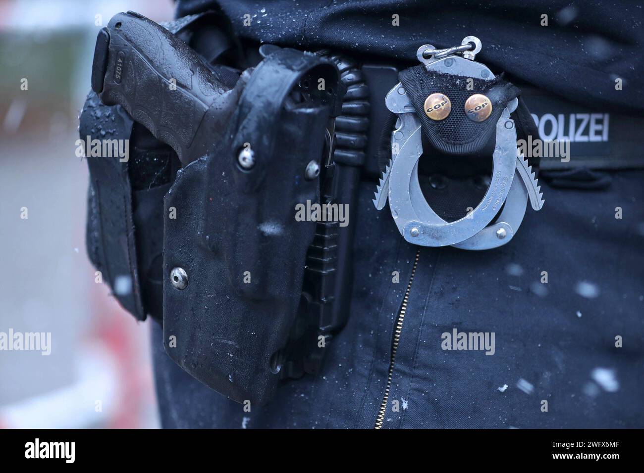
Planning a pinch grasp on the pistol grip @ [158, 82]: how wide is it? No need to be exact. Answer in a sentence.
=> The pistol grip @ [158, 82] is roughly 5 cm across.
How far does the black pistol holster @ [215, 196] extend at its longest? No need to be exact. Answer in a sentence.
=> The length of the black pistol holster @ [215, 196] is about 23 cm.
Give me the range from the camera to the uniform zipper @ [395, 344]. No need to be exact. Answer in a sentence.
=> In this image, the depth of the uniform zipper @ [395, 344] is roughly 56 cm.
how far apart the uniform zipper @ [395, 344] and the black pistol holster @ [215, 196]
No need to be exact. Answer in a sentence.
=> As the crow flies, the uniform zipper @ [395, 344] to the black pistol holster @ [215, 196] is 14 cm.
